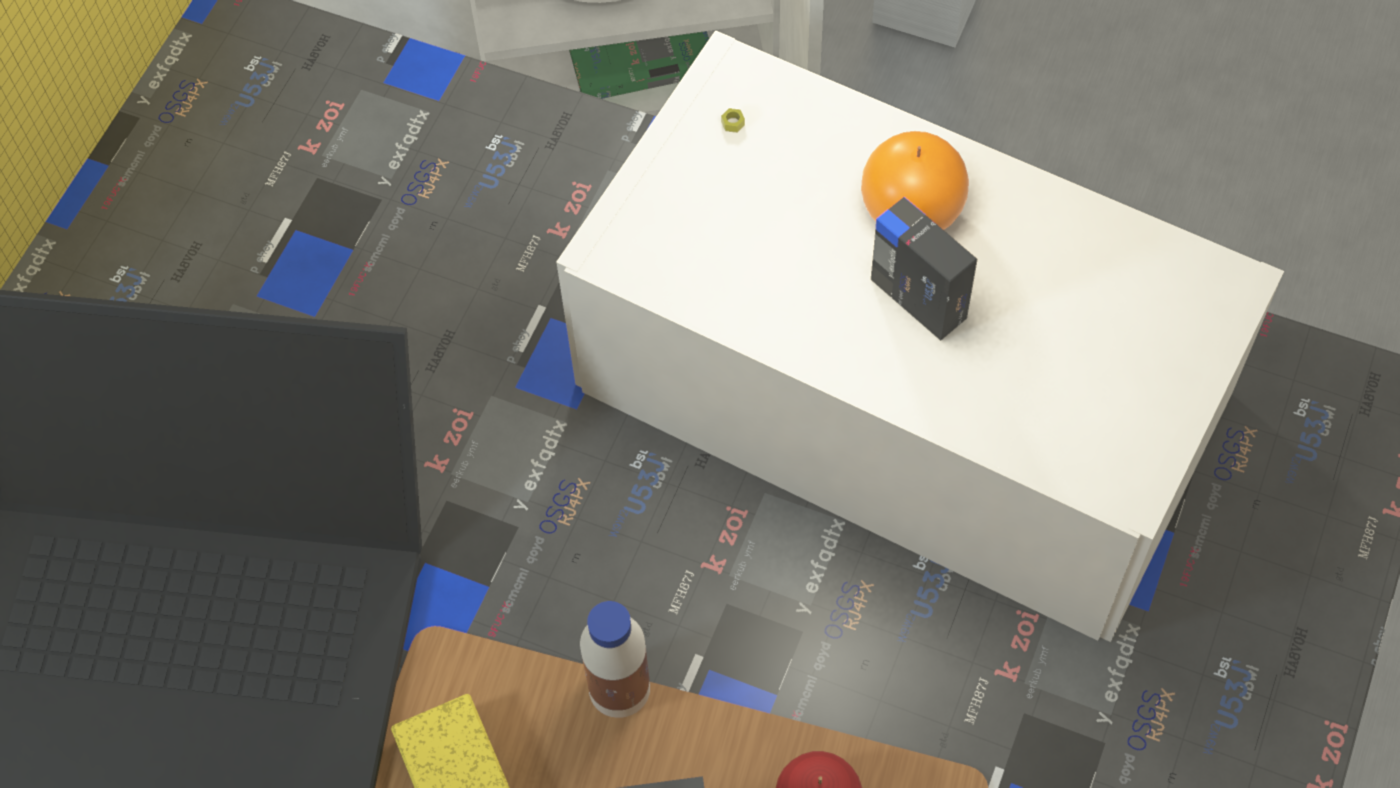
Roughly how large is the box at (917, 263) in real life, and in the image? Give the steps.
Real span ≈ 8.8 cm
Opposite edges: (876, 227), (968, 308)
Apparent span = √((968 - 876)² + (308 - 227)²) = 123 px
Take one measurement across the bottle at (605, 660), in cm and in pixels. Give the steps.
Real span ≈ 4.5 cm
Opposite edges: (583, 664), (646, 654)
Apparent span = √((646 - 583)² + (664 - 654)²) = 64 px
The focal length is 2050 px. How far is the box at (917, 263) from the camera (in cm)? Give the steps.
Distance = focal length × real span / apparent span = 2050 × 8.8 / 123 = 146.7 cm
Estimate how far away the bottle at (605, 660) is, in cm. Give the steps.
Distance = focal length × real span / apparent span = 2050 × 4.5 / 64 = 144.1 cm
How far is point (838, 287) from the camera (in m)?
1.486
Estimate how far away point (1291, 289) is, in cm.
269.7
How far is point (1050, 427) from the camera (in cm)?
142.8
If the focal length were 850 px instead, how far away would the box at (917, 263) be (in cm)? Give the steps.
Distance = focal length × real span / apparent span = 850 × 8.8 / 123 = 60.8 cm
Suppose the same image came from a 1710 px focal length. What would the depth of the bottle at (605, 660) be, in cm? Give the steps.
Distance = focal length × real span / apparent span = 1710 × 4.5 / 64 = 120.2 cm
